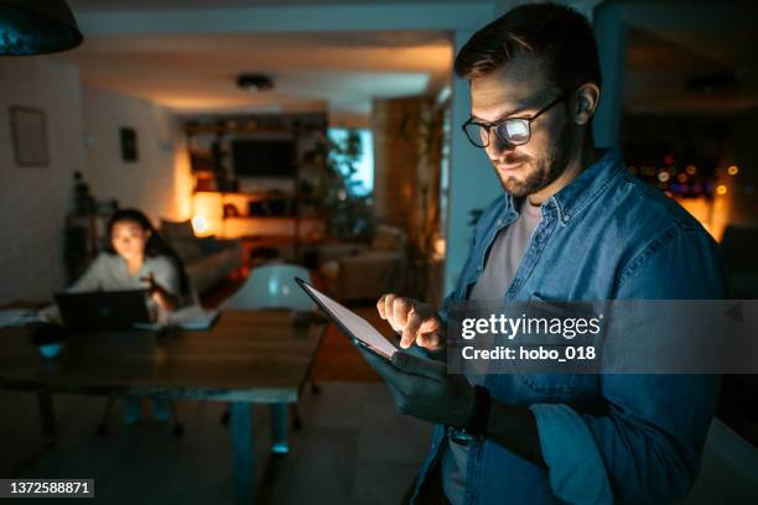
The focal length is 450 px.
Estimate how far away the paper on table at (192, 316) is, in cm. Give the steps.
Edge pixels: (171, 313), (214, 322)
Actual span ≈ 21.3 cm
Apparent span = √((214 - 171)² + (322 - 313)²) = 44 px
Depth = focal length · actual span / apparent span = 450 · 21.3 / 44 = 217.8 cm
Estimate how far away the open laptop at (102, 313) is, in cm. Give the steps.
Edge pixels: (59, 312), (149, 310)
Actual span ≈ 37.3 cm
Apparent span = √((149 - 59)² + (312 - 310)²) = 90 px
Depth = focal length · actual span / apparent span = 450 · 37.3 / 90 = 186.5 cm
